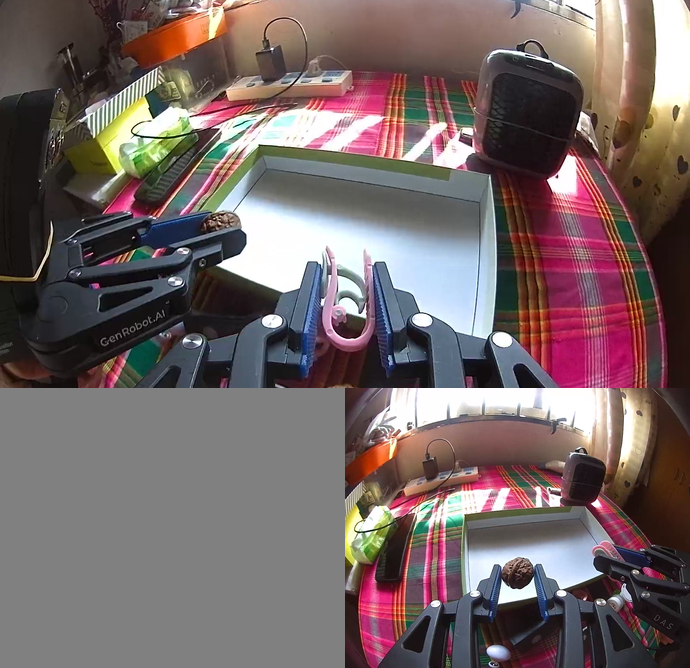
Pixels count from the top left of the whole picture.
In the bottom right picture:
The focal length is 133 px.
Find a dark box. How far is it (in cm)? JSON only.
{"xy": [530, 631], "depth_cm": 10.9}
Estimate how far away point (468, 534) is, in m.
0.221
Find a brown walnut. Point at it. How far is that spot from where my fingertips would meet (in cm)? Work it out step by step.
Where the fingertips would meet: pixel (517, 568), depth ~ 13.1 cm
Brown walnut: pixel (517, 576), depth ~ 10.6 cm
Forward = object depth - fingertip depth = 10.6 - 13.1 = -2.5 cm
Right of the fingertips ~ 0.1 cm
Down from the fingertips ~ 0.0 cm
Total distance = sqrt(forward**2 + right**2 + down**2) = sqrt((-2.5)**2 + 0.1**2 + 0.0**2) = 2.5 cm
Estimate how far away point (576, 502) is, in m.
0.331
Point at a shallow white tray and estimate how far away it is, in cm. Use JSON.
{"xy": [532, 539], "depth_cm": 22.8}
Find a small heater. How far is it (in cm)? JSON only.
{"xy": [582, 478], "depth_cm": 27.3}
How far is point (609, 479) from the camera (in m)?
0.411
